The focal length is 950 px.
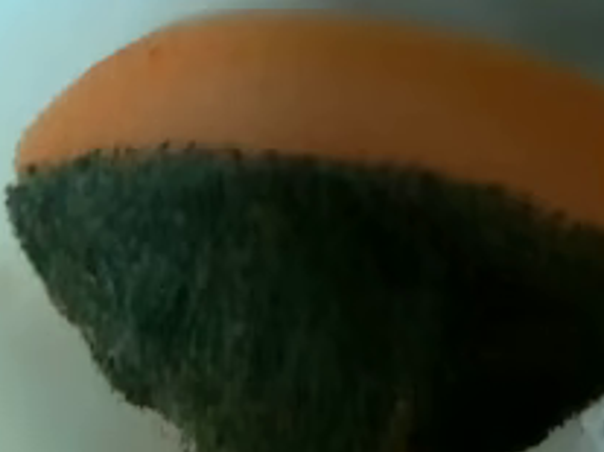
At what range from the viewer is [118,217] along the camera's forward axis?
0.078 meters

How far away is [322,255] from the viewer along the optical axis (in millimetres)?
75

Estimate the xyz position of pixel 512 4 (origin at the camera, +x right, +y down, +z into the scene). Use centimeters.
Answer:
(2.6, -2.8, 11.7)

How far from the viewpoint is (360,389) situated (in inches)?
2.93

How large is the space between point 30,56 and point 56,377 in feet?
0.137

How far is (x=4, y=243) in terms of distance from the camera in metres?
0.112

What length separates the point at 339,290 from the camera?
0.245 ft

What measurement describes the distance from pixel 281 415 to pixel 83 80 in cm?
4.7

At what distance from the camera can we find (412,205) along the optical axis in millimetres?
77

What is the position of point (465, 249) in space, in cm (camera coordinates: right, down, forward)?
(1.4, 0.2, 7.9)

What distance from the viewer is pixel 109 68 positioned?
0.101 m

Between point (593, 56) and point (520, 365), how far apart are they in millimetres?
57

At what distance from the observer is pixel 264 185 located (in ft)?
0.246

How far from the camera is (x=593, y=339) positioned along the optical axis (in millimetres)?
85

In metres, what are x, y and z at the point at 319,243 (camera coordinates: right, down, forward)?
(0.001, 0.001, 0.075)

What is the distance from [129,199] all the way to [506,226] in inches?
1.23
